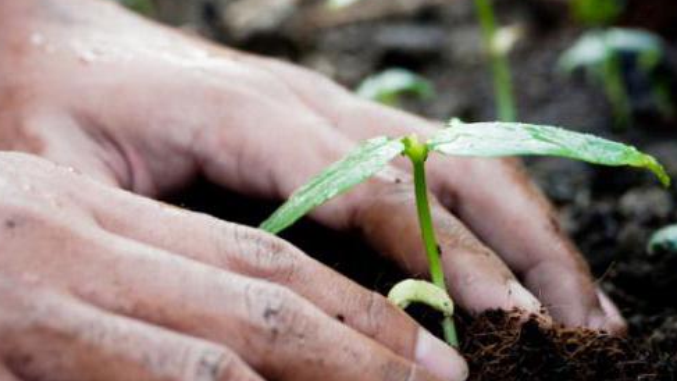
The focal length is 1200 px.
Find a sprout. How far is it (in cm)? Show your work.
Position in the image: (452, 145)
Opposite edges: (260, 225), (649, 156)
Span in pixels = sqrt((649 - 260)^2 + (225 - 156)^2) = 395 px
True span: about 8.3 cm
Distance from the camera = focal length * true span / span in pixels = 1200 * 8.3 / 395 = 25.2 cm
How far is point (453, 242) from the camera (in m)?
0.288
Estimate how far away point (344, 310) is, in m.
0.262
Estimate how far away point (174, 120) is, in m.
0.322
